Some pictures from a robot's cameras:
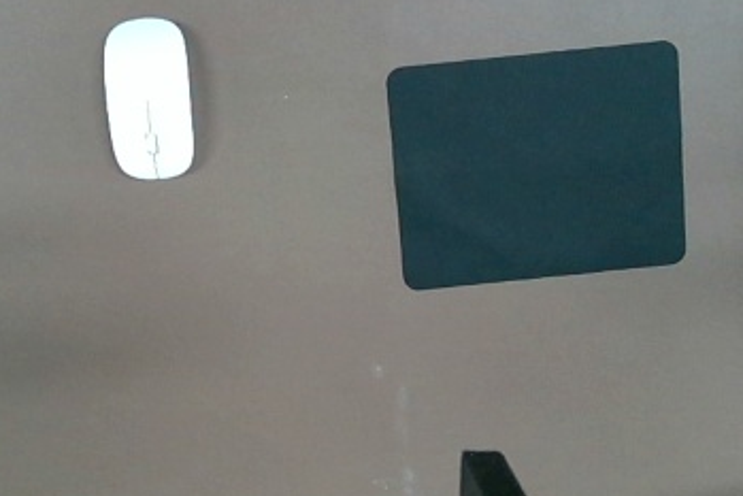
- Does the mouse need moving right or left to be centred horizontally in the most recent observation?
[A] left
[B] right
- [B] right
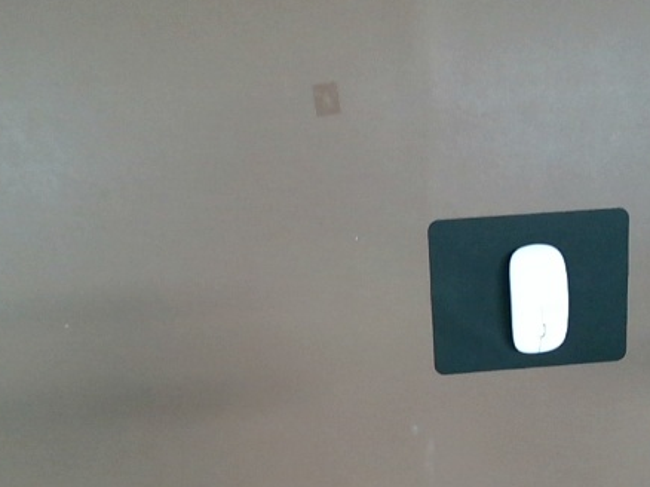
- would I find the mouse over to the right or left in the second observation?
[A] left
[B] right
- [B] right
